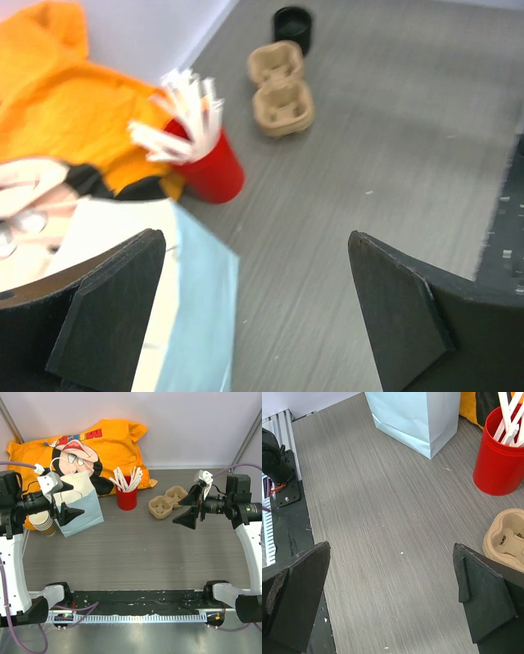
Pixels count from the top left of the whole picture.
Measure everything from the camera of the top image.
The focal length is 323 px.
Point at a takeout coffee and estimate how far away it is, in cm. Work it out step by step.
Position in the image: (292, 23)
Edge pixels: (273, 31), (311, 31)
Apparent span = 311 - 273 = 38 px
True span ~ 7.9 cm
Distance from the camera = focal length * true span / apparent span = 323 * 7.9 / 38 = 67.2 cm
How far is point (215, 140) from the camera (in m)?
0.525
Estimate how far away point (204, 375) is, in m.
0.360
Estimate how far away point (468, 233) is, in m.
0.509
